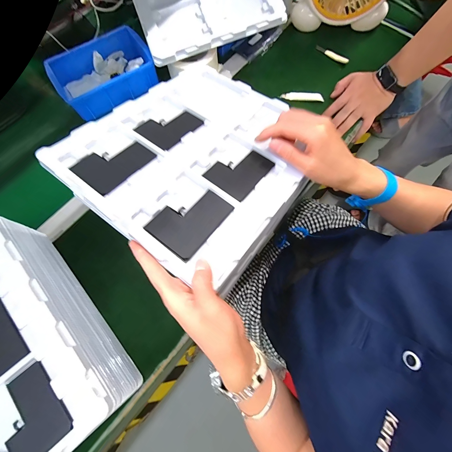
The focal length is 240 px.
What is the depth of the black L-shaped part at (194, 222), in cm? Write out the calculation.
Edge pixels: (212, 191), (164, 246)
Physical size across the line of sight: about 8.7 cm
Size in the image = sqrt((212 - 164)^2 + (246 - 191)^2) = 73 px
Depth = focal length * physical size / size in the image = 240 * 8.7 / 73 = 28.6 cm
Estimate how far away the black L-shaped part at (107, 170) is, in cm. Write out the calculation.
Edge pixels: (86, 183), (139, 143)
Physical size across the line of sight: about 8.9 cm
Size in the image = sqrt((139 - 86)^2 + (183 - 143)^2) = 66 px
Depth = focal length * physical size / size in the image = 240 * 8.9 / 66 = 32.4 cm
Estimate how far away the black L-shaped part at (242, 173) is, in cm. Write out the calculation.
Edge pixels: (256, 152), (221, 190)
Physical size across the line of sight: about 7.0 cm
Size in the image = sqrt((256 - 221)^2 + (190 - 152)^2) = 52 px
Depth = focal length * physical size / size in the image = 240 * 7.0 / 52 = 32.3 cm
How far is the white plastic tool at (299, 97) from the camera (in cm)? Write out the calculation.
Edge pixels: (279, 96), (323, 98)
Physical size across the line of sight: about 9.6 cm
Size in the image = sqrt((323 - 279)^2 + (98 - 96)^2) = 44 px
Depth = focal length * physical size / size in the image = 240 * 9.6 / 44 = 52.4 cm
